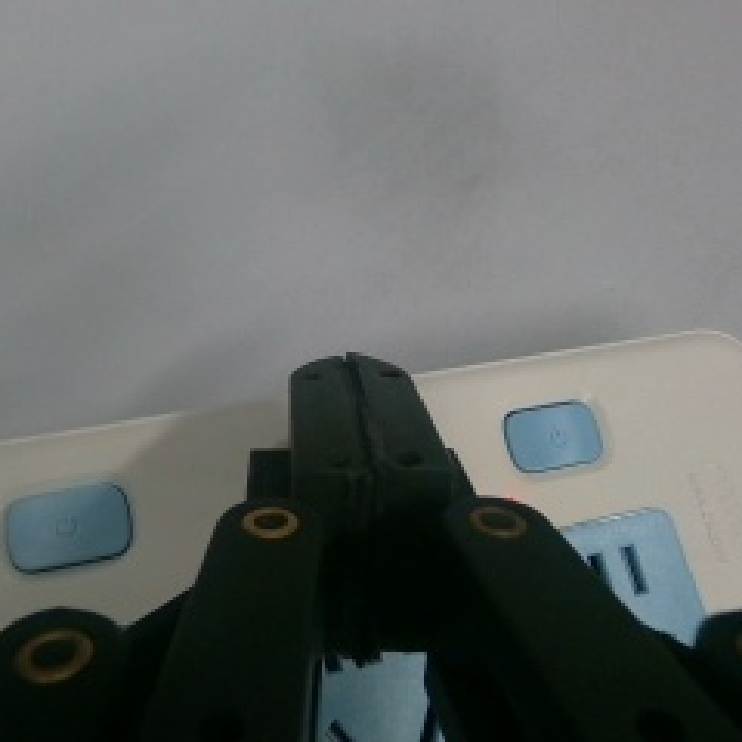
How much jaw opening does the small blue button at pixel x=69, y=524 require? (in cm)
1.1 centimetres
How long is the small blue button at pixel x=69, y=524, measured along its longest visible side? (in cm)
1.8 centimetres
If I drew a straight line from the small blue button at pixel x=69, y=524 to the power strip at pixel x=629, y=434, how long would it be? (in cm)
9.8 centimetres
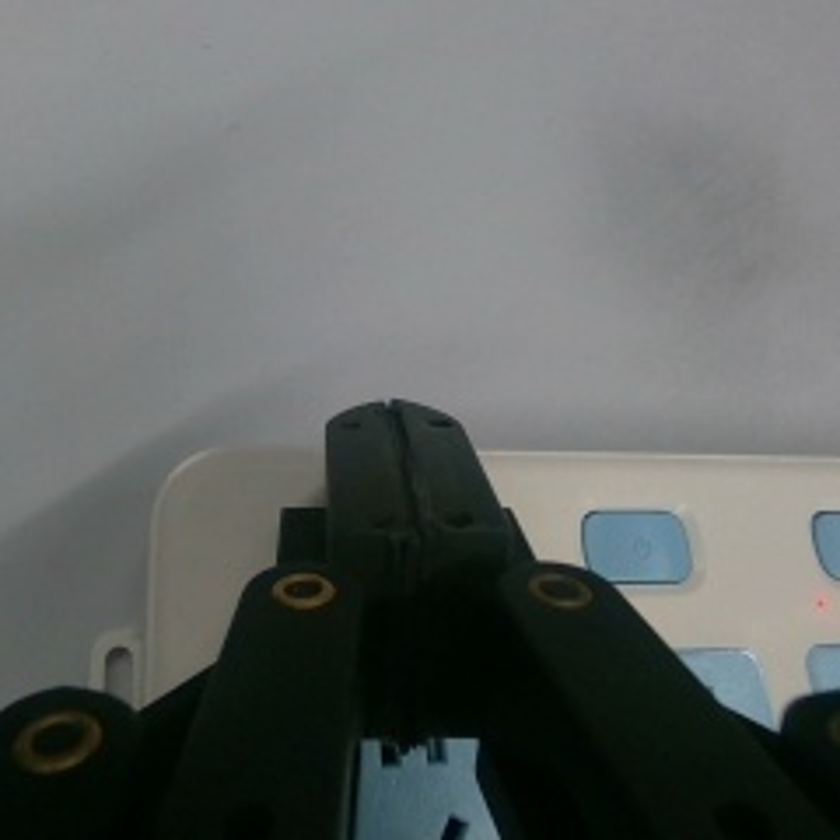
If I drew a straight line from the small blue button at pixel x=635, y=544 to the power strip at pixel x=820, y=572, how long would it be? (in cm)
3.3 centimetres
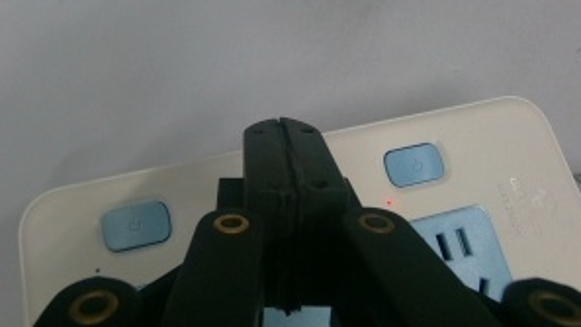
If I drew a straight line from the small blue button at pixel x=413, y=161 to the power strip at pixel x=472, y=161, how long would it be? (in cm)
1.9 centimetres
